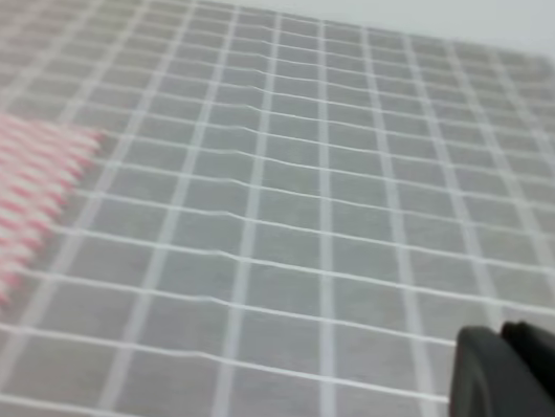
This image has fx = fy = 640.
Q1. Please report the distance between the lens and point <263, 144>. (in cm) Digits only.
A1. 51.1

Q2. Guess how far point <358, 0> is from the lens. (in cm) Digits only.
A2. 77.7

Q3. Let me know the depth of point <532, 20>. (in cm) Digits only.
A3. 78.0

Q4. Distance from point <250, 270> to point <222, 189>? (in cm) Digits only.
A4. 8.9

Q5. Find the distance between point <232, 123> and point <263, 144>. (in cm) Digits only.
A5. 3.8

